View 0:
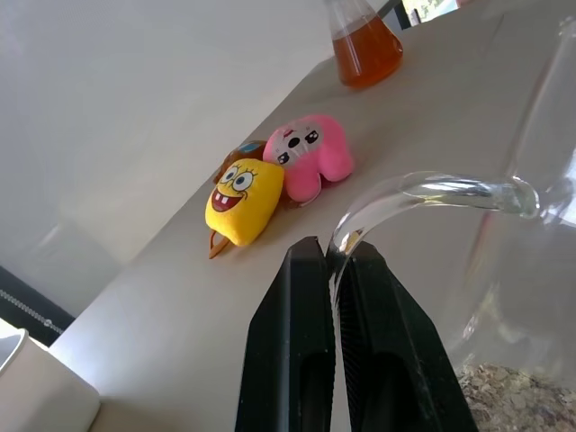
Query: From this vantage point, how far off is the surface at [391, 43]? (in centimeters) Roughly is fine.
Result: 47
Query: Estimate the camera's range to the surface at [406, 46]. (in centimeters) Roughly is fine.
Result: 54
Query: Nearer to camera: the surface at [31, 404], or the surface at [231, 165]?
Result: surface at [31, 404]
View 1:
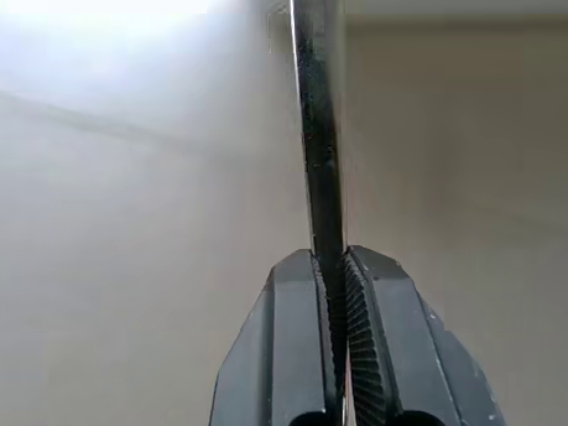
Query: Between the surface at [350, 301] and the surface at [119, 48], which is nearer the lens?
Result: surface at [350, 301]
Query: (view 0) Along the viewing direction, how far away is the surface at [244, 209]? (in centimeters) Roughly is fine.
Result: 34
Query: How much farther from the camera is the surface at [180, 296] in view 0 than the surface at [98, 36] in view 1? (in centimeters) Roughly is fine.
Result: 11
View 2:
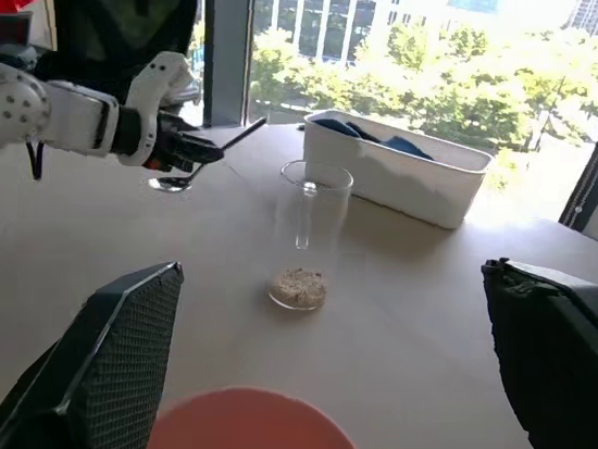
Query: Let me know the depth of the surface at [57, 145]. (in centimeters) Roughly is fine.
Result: 38
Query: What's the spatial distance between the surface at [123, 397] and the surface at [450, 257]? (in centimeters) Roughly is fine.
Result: 51
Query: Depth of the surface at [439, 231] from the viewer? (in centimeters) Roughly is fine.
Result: 58
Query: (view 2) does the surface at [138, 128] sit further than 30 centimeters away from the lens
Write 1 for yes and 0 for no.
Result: 1
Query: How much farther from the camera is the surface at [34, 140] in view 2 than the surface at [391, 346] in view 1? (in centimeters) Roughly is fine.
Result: 30
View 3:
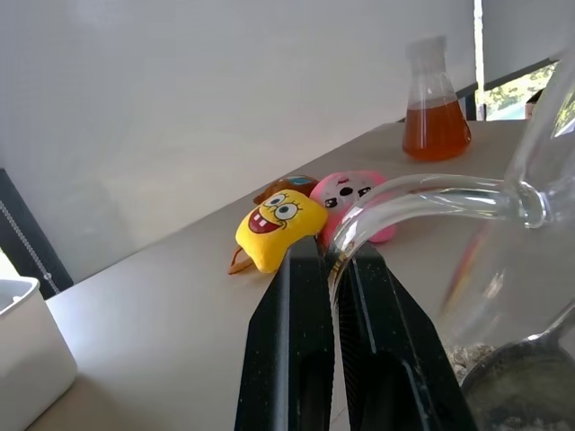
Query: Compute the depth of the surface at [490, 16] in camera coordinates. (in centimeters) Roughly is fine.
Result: 103
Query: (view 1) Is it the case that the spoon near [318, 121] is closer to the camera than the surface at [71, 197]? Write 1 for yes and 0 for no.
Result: 1
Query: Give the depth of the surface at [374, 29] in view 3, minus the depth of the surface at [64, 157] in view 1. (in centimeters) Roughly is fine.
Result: 61
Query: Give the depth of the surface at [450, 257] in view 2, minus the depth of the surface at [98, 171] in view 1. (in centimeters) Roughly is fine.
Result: 33
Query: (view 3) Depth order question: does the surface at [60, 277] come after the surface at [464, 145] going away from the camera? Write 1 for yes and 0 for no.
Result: 1
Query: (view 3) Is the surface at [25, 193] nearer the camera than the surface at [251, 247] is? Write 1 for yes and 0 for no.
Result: 0
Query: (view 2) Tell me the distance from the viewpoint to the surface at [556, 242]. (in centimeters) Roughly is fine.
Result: 60
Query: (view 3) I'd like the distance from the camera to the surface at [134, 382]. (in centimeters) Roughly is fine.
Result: 27
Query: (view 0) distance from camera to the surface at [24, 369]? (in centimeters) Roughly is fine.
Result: 24
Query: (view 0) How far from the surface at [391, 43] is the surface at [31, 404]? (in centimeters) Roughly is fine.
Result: 53
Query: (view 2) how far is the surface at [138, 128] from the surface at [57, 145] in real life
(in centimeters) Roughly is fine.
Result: 7
